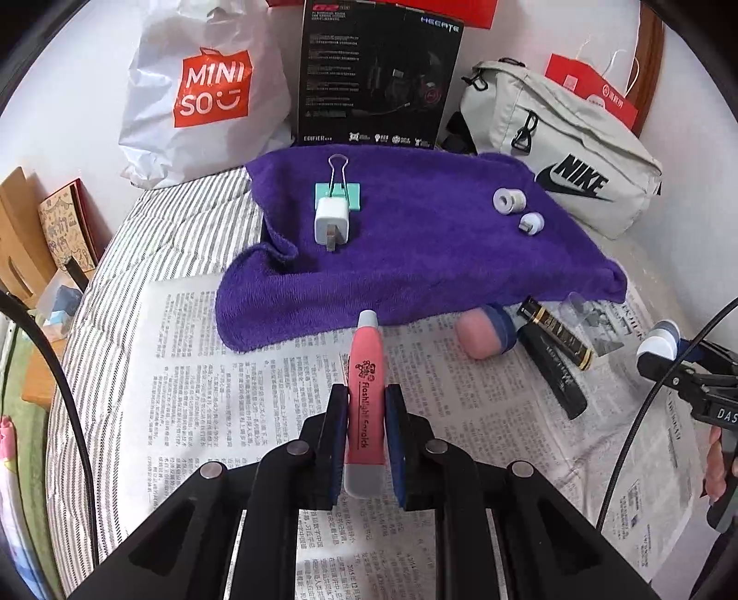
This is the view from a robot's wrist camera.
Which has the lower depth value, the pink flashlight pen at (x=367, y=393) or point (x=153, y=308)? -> The pink flashlight pen at (x=367, y=393), it seems.
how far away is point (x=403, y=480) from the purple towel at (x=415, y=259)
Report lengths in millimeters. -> Best guess: 180 millimeters.
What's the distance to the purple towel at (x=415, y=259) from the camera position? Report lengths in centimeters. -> Approximately 22.0 centimeters.
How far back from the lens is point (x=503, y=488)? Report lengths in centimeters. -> 6.4 centimeters, roughly.
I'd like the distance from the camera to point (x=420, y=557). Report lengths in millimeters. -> About 102 millimeters.
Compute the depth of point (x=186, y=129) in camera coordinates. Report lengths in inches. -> Around 8.4 inches.
